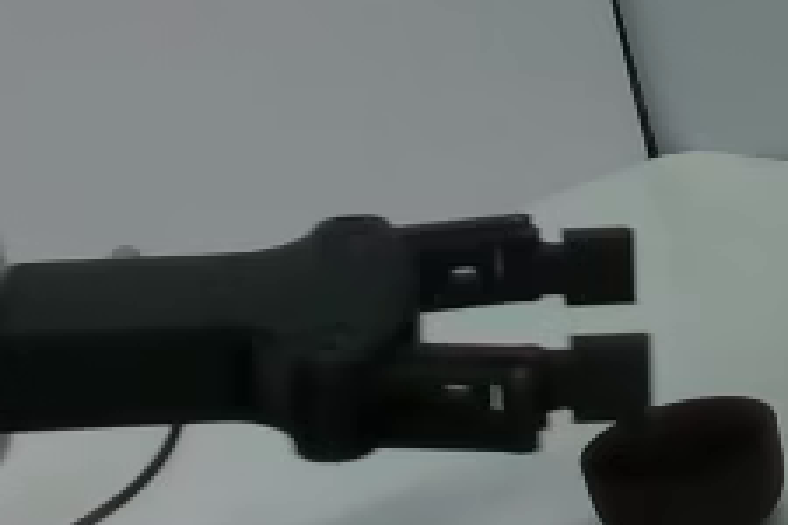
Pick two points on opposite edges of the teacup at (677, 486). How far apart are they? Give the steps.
True size ≈ 4.7 cm
Edge pixels: (598, 506), (781, 460)
Size in pixels = √((781 − 598)² + (506 − 460)²) = 189 px
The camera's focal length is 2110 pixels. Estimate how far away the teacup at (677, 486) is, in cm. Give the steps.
Depth = focal length × true size / size in pixels = 2110 × 4.7 / 189 = 52.5 cm
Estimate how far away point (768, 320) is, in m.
0.70
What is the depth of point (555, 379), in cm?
46.9
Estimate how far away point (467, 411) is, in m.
0.46
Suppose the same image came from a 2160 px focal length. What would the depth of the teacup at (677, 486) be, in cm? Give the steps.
Depth = focal length × true size / size in pixels = 2160 × 4.7 / 189 = 53.7 cm
